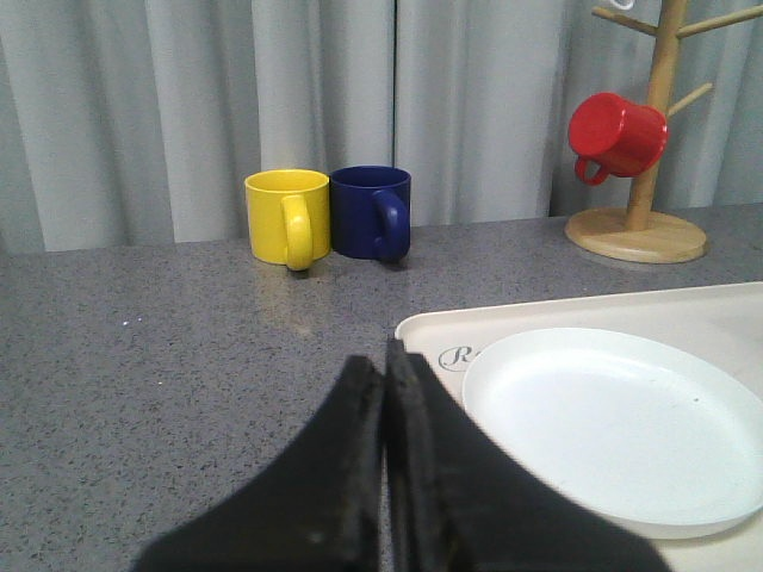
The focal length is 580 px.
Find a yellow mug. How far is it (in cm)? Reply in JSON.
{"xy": [287, 199], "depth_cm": 57.9}
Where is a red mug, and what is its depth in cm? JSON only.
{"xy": [618, 134], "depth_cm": 55.2}
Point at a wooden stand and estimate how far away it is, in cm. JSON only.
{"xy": [634, 232], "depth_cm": 66.1}
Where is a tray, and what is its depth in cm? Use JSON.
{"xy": [713, 322], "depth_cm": 49.5}
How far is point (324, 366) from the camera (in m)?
0.440
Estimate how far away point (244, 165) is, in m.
0.679
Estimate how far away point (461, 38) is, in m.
0.653
